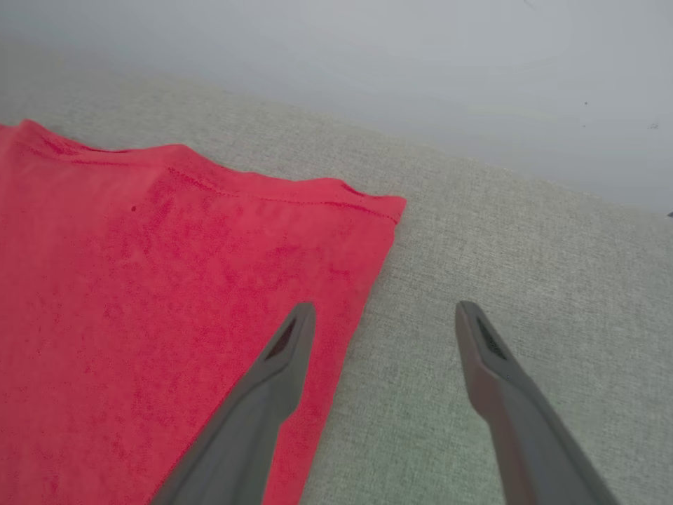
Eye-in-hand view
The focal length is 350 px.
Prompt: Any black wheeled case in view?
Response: No.

